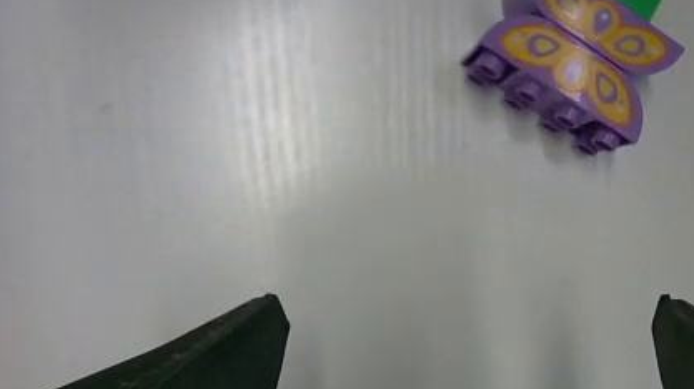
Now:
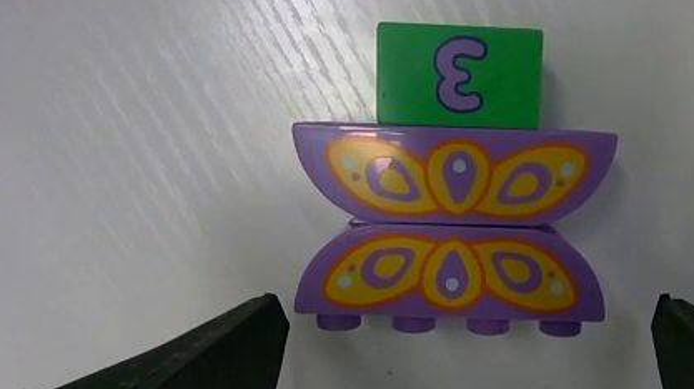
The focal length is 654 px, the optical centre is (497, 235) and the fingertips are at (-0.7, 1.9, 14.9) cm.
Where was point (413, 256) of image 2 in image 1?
[559, 48]
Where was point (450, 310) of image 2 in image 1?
[563, 88]
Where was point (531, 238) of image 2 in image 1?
[621, 75]
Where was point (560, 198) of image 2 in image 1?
[643, 63]
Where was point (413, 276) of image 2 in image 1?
[553, 59]
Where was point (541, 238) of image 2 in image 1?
[625, 78]
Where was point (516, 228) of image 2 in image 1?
[616, 66]
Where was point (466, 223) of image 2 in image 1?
[593, 47]
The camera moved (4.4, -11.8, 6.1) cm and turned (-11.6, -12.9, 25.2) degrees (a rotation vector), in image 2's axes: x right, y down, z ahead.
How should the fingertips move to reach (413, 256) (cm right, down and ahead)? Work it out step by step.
Match in image 1: (559, 48)
Lens distortion: small
Corrected for the turn = (559, 48) rotated by (11.6, 12.9, -25.2) degrees = (591, -156)
Parallax in y = -156 - 256 = -412 px
Pixels from centre = -156 - 235 = -391 px
Depth = (focal length · move down - pixels from centre · move ahead) / parallax = (654 · (-11.8) - (-391) · 6.1) / (-412) = (-7717.2 - (-2385.1)) / (-412) = -5332.1 / (-412) = 12.9 cm
Right of the camera = (x - centre x) · depth / focal length = (413 - 497) · 12.9 / 654 = -1.7 cm
Down from the camera = (y - centre y) · depth / focal length = (256 - 235) · 12.9 / 654 = 0.4 cm
From the fingertips = (right, down, depth) - fingertips = (-1.7, 0.4, 12.9) - (-0.7, 1.9, 14.9) = (-1.0, -1.5, -2.0) cm
Between the fingers? no
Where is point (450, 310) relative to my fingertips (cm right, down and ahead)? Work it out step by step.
Match in image 1: (563, 88)
Lens distortion: small
Corrected for the turn = (563, 88) rotated by (11.6, 12.9, -25.2) degrees = (614, -115)
Parallax in y = -115 - 310 = -425 px
Pixels from centre = -115 - 235 = -350 px
Depth = (focal length · move down - pixels from centre · move ahead) / parallax = (654 · (-11.8) - (-350) · 6.1) / (-425) = (-7717.2 - (-2135)) / (-425) = -5582.2 / (-425) = 13.1 cm
Right of the camera = (x - centre x) · depth / focal length = (450 - 497) · 13.1 / 654 = -0.9 cm
Down from the camera = (y - centre y) · depth / focal length = (310 - 235) · 13.1 / 654 = 1.5 cm
From the fingertips = (right, down, depth) - fingertips = (-0.9, 1.5, 13.1) - (-0.7, 1.9, 14.9) = (-0.2, -0.4, -1.8) cm
Between the fingers? maybe
